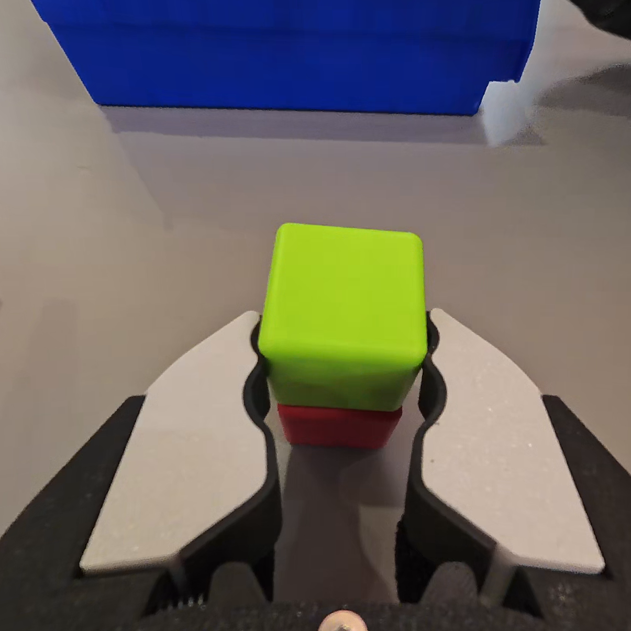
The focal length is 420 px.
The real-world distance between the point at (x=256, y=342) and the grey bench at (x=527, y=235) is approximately 191 mm.
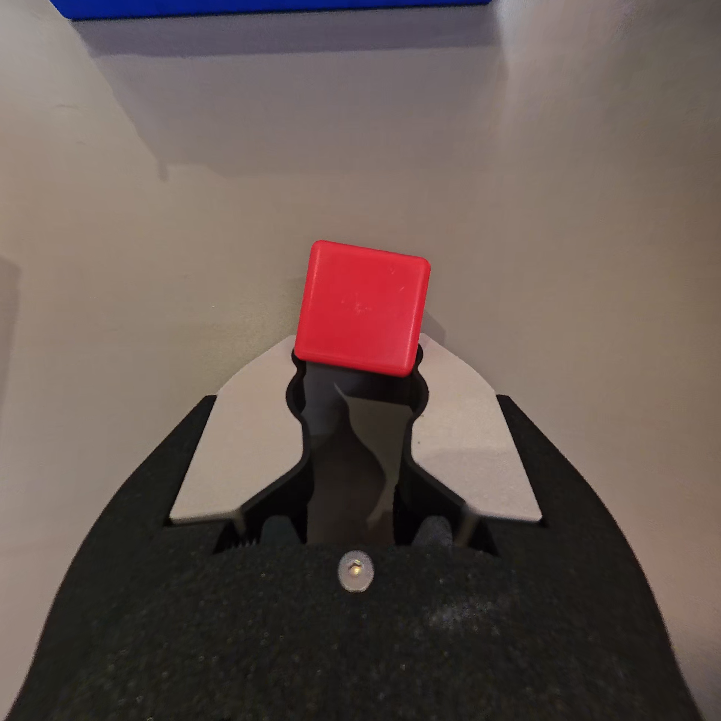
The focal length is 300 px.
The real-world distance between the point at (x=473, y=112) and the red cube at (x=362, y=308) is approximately 154 mm.
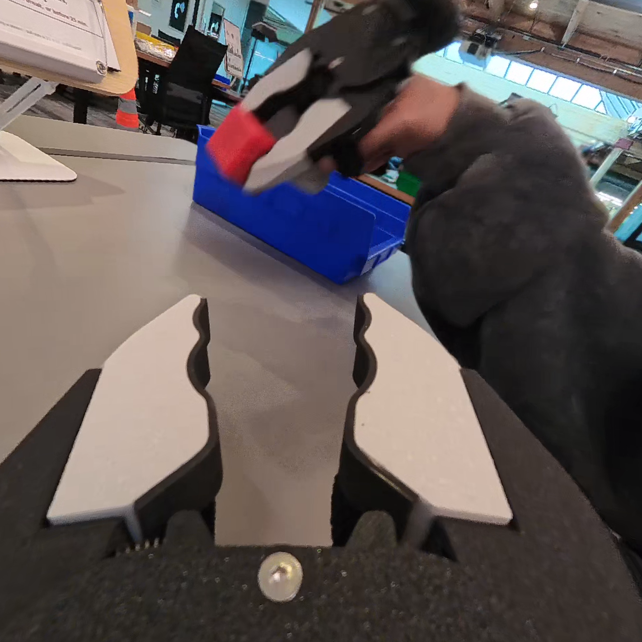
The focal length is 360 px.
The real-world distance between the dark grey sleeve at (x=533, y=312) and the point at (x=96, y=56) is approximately 496 mm.
